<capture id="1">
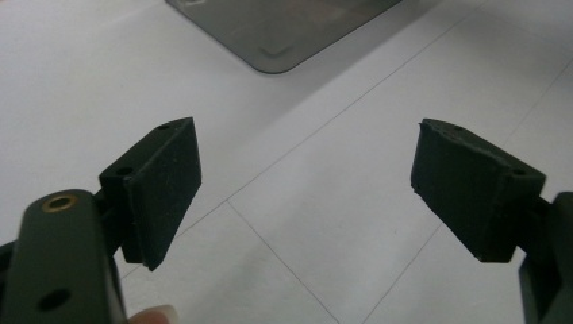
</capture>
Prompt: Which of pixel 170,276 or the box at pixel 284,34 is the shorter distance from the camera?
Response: pixel 170,276

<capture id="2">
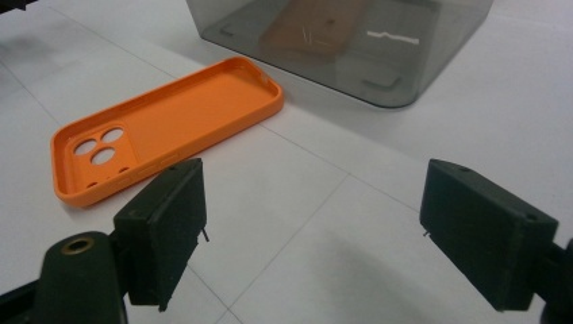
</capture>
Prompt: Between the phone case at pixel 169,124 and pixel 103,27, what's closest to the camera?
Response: phone case at pixel 169,124

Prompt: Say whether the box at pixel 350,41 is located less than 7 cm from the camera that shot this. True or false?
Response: False.

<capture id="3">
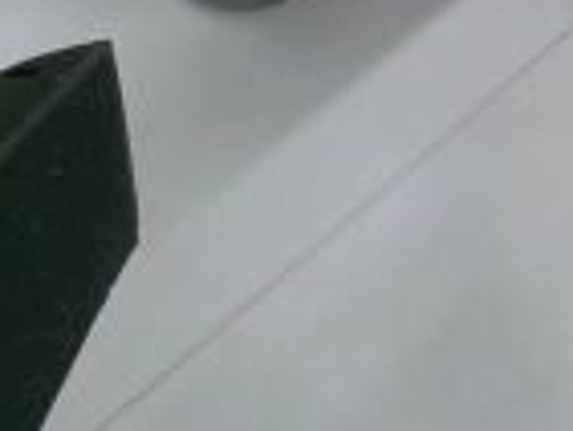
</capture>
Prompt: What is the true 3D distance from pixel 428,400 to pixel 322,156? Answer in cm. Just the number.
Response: 6.0

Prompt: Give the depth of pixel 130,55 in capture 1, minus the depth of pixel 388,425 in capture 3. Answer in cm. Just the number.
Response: 6.8

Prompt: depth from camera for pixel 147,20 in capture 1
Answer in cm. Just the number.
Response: 26.0

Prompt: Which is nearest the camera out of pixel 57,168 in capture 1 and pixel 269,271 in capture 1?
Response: pixel 269,271 in capture 1

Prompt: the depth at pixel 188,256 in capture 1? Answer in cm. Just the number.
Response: 15.0

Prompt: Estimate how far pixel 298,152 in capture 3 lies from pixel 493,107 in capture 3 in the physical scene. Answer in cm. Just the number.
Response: 4.7

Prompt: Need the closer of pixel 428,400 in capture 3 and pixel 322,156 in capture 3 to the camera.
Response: pixel 428,400 in capture 3

